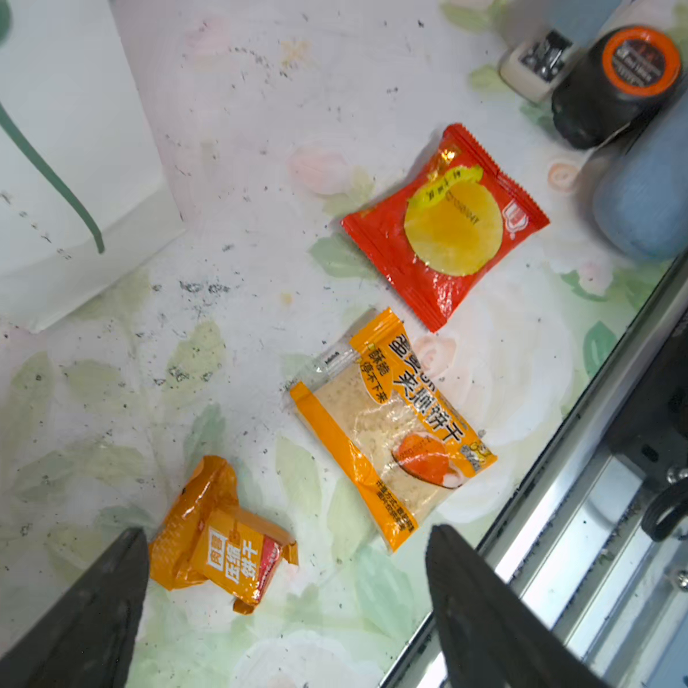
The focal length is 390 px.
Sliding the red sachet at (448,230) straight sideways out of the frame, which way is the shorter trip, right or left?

right

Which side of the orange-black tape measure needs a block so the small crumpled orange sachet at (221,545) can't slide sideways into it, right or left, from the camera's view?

left

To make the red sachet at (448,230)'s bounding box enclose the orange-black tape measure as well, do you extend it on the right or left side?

right

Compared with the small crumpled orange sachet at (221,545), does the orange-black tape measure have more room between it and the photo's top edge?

no

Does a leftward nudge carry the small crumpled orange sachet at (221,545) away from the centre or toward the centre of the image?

away from the centre

